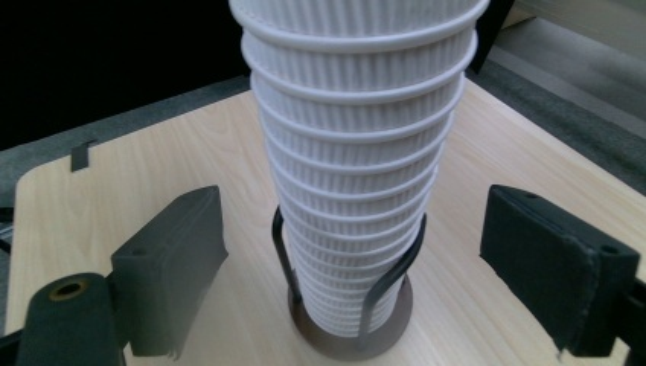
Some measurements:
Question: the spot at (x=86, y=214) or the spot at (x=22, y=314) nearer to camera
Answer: the spot at (x=22, y=314)

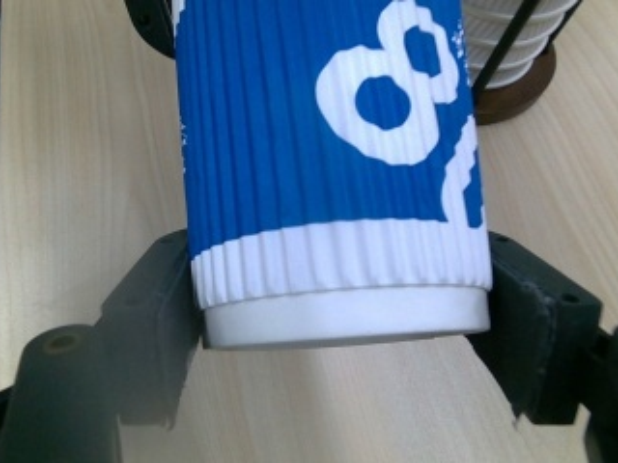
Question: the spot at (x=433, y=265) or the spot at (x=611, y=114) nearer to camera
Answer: the spot at (x=433, y=265)

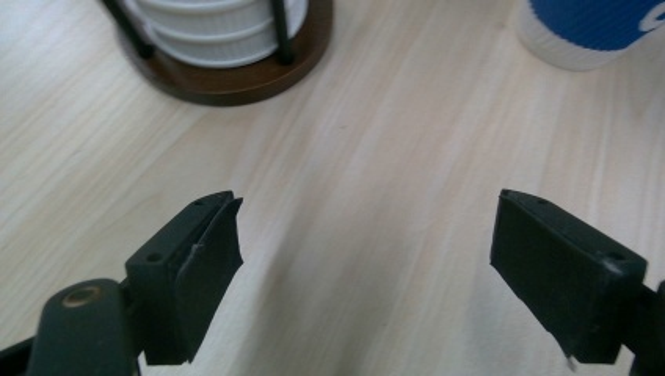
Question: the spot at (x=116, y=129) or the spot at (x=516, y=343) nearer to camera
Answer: the spot at (x=516, y=343)

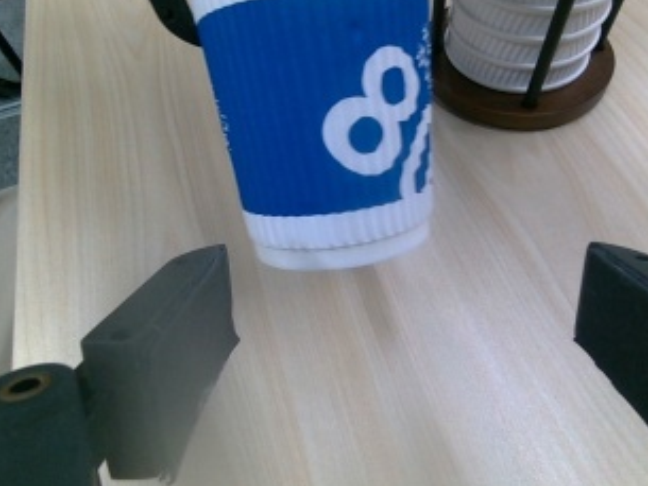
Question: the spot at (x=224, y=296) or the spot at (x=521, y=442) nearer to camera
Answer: the spot at (x=224, y=296)

